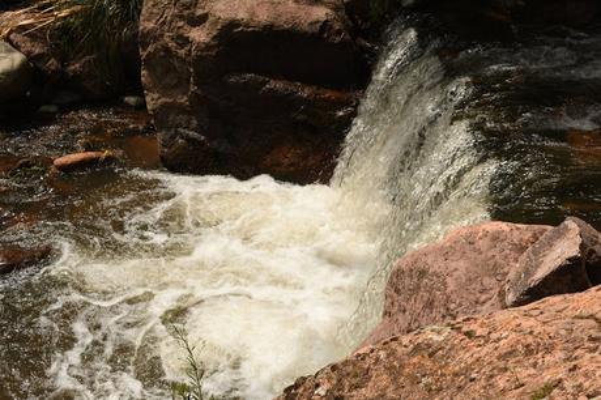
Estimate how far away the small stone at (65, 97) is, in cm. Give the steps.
Edge pixels: (52, 98), (81, 97)
True size ≈ 37.8 cm
Apparent size = √((81 - 52)² + (98 - 97)²) = 29 px
Focal length ≈ 690 px
Distance from the camera = focal length × true size / apparent size = 690 × 37.8 / 29 = 899.4 cm
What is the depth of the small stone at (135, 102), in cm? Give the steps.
Edge pixels: (122, 100), (145, 102)
True size ≈ 30.9 cm
Apparent size = √((145 - 122)² + (102 - 100)²) = 23 px
Distance from the camera = focal length × true size / apparent size = 690 × 30.9 / 23 = 927.0 cm
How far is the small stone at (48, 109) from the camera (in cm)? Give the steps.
Edge pixels: (38, 109), (59, 109)
True size ≈ 28.1 cm
Apparent size = 59 - 38 = 21 px
Distance from the camera = focal length × true size / apparent size = 690 × 28.1 / 21 = 923.3 cm
